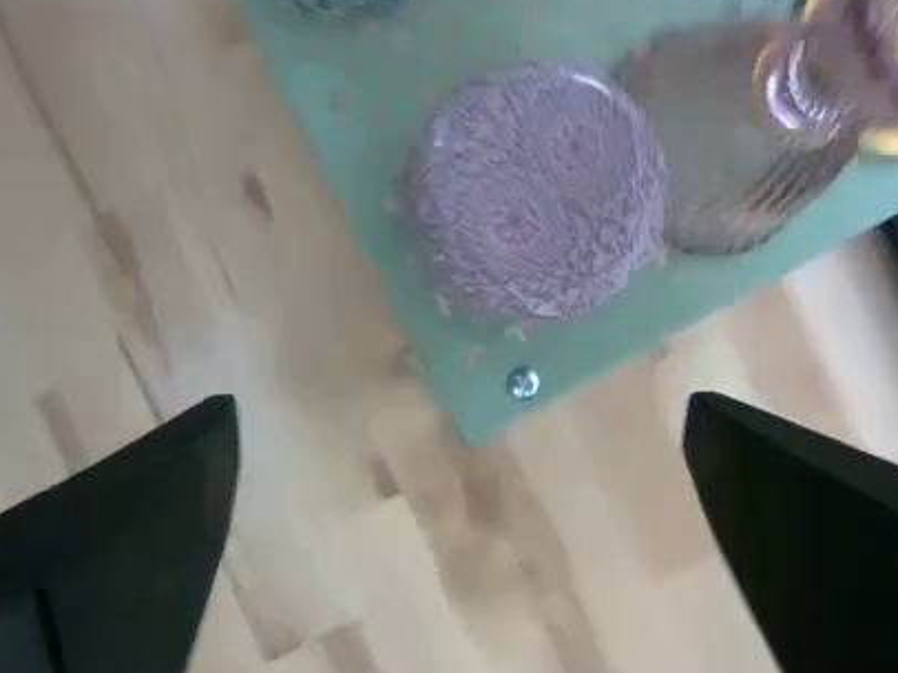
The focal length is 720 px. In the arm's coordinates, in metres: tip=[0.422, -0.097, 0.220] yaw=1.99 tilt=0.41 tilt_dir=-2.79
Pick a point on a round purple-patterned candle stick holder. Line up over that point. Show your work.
Round purple-patterned candle stick holder: at (540, 169)
Where the gripper would land: (442, 392)
Offset right in the image ≈ 0.020 m
Offset up in the image ≈ 0.052 m
Image right, in the arm's axes = (cos(yaw), sin(yaw)) = (cos(1.99), sin(1.99)) = (-0.407, 0.913)
Image up, in the arm's axes = (-sin(yaw), cos(yaw)) = (-0.913, -0.407)
Move = offset right · image right + offset up · image up = 0.020 · (-0.407, 0.913) + 0.052 · (-0.913, -0.407) = (-0.056, -0.003) m
New position = tip + move = (0.422, -0.097) + (-0.056, -0.003) = (0.366, -0.100) m
Length of the move = √((-0.056)² + (-0.003)²) = 0.056 m
Lined up already (within 0.02 m)? 0.056 ≥ 0.02, so no
